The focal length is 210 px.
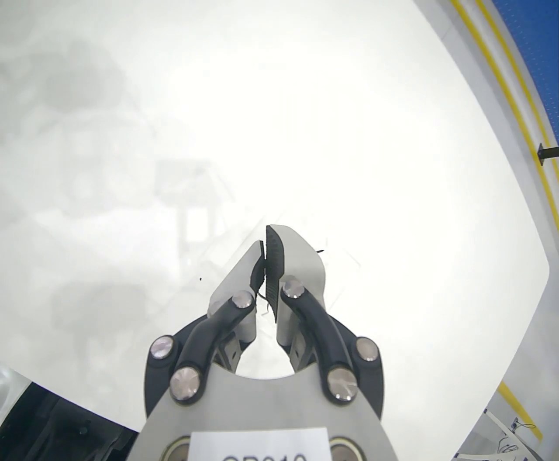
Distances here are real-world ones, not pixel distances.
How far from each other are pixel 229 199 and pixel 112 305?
0.136 meters

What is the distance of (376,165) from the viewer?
26.6cm

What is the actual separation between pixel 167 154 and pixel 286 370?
25.5 centimetres

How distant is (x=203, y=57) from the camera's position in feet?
0.634

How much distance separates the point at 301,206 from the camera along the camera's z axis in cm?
23.5

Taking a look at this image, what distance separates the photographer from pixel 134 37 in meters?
0.172

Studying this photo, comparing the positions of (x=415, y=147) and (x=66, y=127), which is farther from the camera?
(x=415, y=147)

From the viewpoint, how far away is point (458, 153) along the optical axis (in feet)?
1.036

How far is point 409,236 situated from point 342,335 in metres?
0.272

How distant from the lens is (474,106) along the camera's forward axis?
325 mm

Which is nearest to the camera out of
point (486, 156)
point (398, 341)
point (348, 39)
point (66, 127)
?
point (66, 127)

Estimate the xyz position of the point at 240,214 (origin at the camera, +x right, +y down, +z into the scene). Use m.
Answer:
(-0.033, -0.005, 0.213)

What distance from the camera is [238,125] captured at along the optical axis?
0.209 meters

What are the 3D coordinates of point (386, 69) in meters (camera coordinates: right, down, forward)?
(0.147, -0.194, 0.265)

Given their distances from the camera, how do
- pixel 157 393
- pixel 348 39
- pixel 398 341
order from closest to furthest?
pixel 157 393 < pixel 348 39 < pixel 398 341

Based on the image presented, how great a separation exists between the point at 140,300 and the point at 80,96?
0.176m

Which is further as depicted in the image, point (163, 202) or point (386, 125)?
point (386, 125)

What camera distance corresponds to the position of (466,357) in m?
0.336

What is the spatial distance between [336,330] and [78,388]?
23.4 centimetres

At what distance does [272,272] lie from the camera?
0.349 ft

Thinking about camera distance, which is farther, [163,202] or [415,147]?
[415,147]

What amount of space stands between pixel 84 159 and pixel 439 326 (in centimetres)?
48.6

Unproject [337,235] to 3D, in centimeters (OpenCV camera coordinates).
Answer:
(7.5, 1.9, 25.0)
